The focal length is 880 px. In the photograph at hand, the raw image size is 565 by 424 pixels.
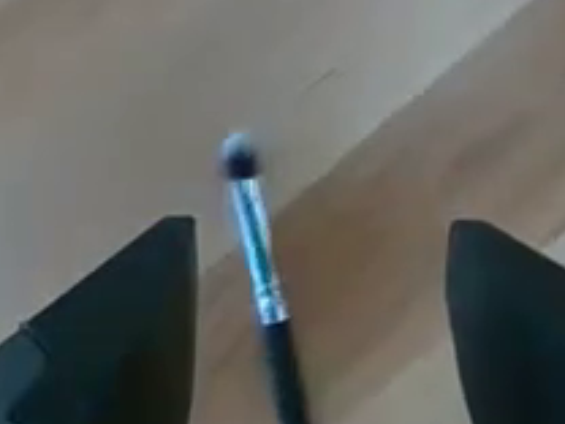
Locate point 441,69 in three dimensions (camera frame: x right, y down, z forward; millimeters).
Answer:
(35, -31, 191)

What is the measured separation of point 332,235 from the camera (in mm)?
191

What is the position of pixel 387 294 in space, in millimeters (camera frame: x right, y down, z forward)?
(22, 17, 194)

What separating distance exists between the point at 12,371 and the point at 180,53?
0.412 feet

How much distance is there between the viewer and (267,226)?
18.9 centimetres

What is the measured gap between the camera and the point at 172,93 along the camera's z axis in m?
0.185

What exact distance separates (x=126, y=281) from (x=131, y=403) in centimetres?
1.6

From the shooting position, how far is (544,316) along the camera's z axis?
8.2cm

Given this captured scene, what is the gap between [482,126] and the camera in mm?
193

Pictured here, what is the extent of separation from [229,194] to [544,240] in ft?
0.230

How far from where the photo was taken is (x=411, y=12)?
0.622 ft

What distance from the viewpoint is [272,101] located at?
0.187 m

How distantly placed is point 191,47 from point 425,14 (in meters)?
0.051

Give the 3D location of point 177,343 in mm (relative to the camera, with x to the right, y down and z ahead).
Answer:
(-11, 13, 93)

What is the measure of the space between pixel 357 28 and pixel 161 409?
12.1cm

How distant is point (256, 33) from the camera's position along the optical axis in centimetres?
18.6

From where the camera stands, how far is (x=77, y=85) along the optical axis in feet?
0.597

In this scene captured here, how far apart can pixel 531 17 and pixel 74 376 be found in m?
0.155
